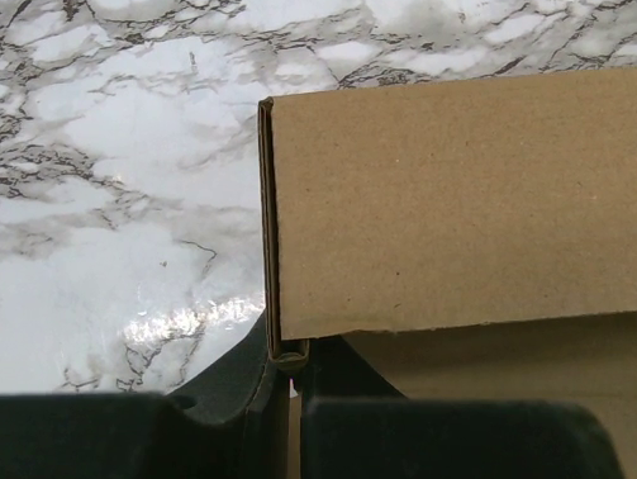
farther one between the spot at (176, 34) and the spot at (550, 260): the spot at (176, 34)
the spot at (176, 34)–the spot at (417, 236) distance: 16.5 cm
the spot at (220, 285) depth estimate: 18.5 cm
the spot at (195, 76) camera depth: 20.2 cm
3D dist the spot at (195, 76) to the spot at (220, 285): 8.6 cm
